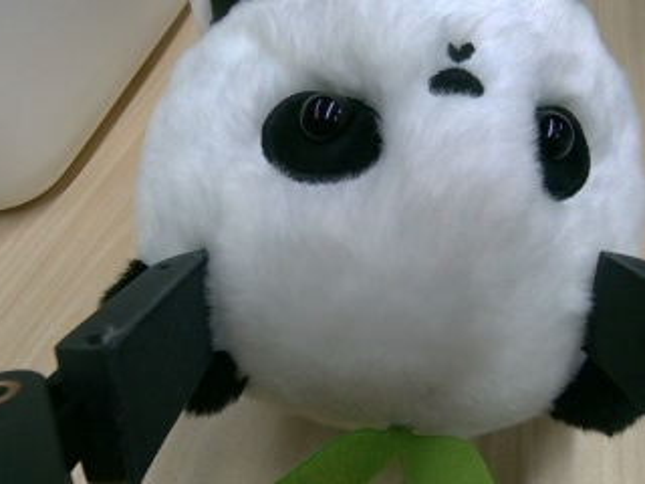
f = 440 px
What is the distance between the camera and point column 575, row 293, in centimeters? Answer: 7.9
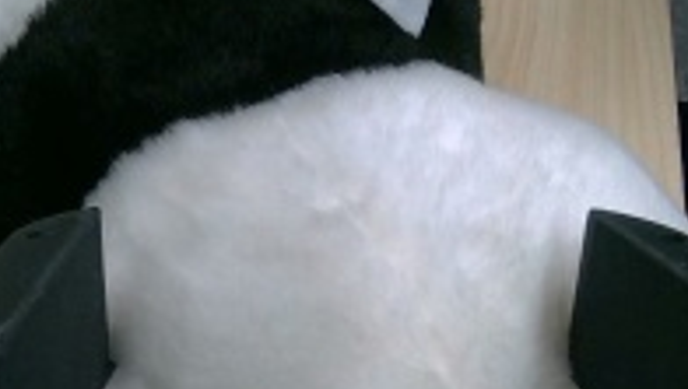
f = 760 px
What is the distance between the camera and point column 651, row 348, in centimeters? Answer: 7.8
